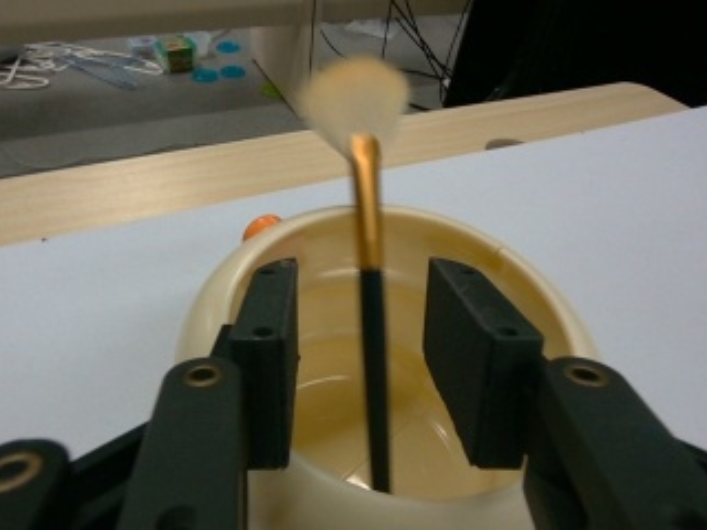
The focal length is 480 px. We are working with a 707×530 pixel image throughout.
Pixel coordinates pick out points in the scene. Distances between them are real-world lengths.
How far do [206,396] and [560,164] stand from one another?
1.185 feet

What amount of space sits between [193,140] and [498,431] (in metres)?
1.619

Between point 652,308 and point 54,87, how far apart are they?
200.1 cm

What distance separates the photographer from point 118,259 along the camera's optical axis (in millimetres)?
245

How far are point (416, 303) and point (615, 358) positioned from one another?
0.443 ft

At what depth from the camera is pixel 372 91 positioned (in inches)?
4.92

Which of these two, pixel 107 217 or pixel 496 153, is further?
pixel 496 153

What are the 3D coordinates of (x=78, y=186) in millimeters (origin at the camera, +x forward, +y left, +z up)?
(315, 188, 54)

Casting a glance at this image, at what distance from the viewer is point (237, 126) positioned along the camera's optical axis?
1.627m

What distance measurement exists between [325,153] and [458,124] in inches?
5.18

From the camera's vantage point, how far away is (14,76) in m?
1.701

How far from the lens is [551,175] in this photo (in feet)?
1.155

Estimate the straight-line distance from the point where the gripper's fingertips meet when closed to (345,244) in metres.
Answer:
0.036

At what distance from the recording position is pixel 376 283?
0.131 metres

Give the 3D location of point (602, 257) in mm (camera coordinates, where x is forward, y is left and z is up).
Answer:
(294, -148, 5)

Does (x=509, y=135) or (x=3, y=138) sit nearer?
(x=509, y=135)

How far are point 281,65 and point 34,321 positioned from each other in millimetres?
1673

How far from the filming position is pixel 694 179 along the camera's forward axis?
372 millimetres

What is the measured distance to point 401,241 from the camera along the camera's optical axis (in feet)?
0.486

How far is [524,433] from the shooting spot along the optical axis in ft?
0.251

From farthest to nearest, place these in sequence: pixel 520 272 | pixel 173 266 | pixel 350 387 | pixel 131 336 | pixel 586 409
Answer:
pixel 173 266 > pixel 131 336 > pixel 350 387 > pixel 520 272 > pixel 586 409

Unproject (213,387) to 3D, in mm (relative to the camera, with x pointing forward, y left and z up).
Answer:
(63, 19, -16)

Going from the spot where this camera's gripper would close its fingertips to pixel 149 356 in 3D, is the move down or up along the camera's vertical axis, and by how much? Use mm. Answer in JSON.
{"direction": "down", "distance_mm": 33}

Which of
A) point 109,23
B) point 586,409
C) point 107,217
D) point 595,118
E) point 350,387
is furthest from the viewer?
point 109,23

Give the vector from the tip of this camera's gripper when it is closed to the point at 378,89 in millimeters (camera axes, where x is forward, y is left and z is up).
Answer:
(12, -4, 53)

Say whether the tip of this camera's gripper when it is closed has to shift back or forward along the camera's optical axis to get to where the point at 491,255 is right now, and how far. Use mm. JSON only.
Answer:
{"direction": "forward", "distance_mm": 22}
